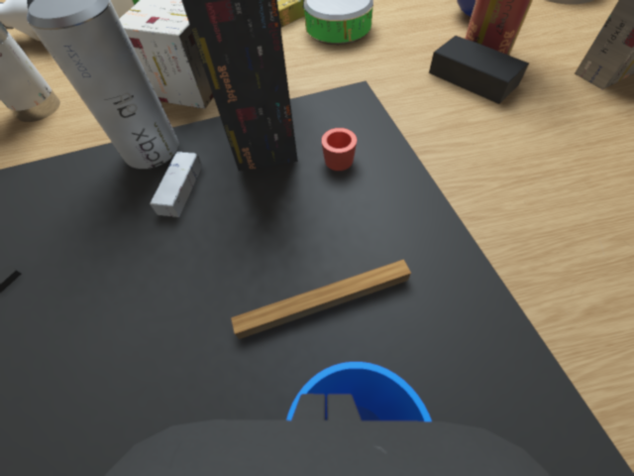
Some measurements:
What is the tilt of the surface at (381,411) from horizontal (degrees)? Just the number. 77
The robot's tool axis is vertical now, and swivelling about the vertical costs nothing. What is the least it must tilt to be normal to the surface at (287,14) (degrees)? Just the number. 90
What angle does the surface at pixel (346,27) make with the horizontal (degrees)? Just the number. 90
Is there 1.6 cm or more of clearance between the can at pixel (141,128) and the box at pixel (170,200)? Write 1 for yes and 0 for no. 0
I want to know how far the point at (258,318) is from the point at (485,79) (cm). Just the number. 32.1
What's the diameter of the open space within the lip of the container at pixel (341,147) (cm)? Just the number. 2.2
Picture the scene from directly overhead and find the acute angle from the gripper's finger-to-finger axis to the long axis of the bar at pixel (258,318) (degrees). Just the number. 20
